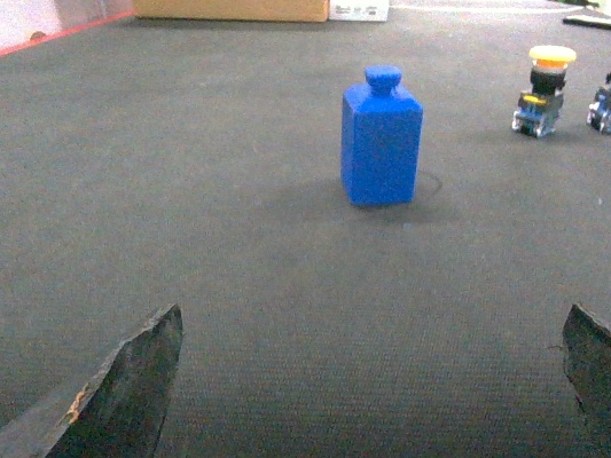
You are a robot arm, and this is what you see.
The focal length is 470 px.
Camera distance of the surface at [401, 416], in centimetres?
Looks like 20.1 centimetres.
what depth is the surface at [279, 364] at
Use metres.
0.220 metres from the camera.
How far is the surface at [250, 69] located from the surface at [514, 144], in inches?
I get 16.4 inches.
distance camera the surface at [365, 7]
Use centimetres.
About 110.4 centimetres from the camera.
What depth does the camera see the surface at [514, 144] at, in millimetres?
Approximately 423 millimetres.
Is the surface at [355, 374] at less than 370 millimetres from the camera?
yes
